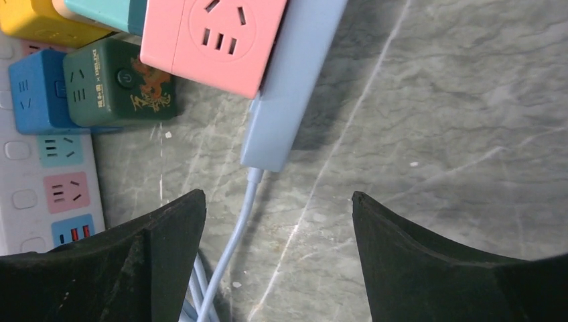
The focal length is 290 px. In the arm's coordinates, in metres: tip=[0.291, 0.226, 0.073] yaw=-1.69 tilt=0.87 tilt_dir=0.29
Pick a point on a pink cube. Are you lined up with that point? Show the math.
Pink cube: pixel (215, 37)
Spot straight below the gripper: (320, 178)
Error right in the image ≈ -0.023 m
Error up in the image ≈ 0.077 m
Image right, in the arm's axes = (cos(yaw), sin(yaw)) = (cos(-1.69), sin(-1.69)) = (-0.119, -0.993)
Image up, in the arm's axes = (-sin(yaw), cos(yaw)) = (0.993, -0.119)
Move = error right × image right + error up × image up = -0.023 × (-0.119, -0.993) + 0.077 × (0.993, -0.119) = (0.079, 0.014) m
Goal = tip + move = (0.291, 0.226) + (0.079, 0.014) = (0.370, 0.240) m
Distance to move = √(0.079² + 0.014²) = 0.080 m
Lined up (within 0.02 m)? 0.080 ≥ 0.02, so no
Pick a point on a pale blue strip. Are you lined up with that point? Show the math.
Pale blue strip: pixel (295, 88)
Spot straight below the gripper: (320, 178)
Error right in the image ≈ 0.002 m
Error up in the image ≈ 0.057 m
Image right, in the arm's axes = (cos(yaw), sin(yaw)) = (cos(-1.69), sin(-1.69)) = (-0.119, -0.993)
Image up, in the arm's axes = (-sin(yaw), cos(yaw)) = (0.993, -0.119)
Move = error right × image right + error up × image up = 0.002 × (-0.119, -0.993) + 0.057 × (0.993, -0.119) = (0.056, -0.009) m
Goal = tip + move = (0.291, 0.226) + (0.056, -0.009) = (0.347, 0.217) m
Distance to move = √(0.056² + (-0.009)²) = 0.057 m
Lined up (within 0.02 m)? 0.057 ≥ 0.02, so no
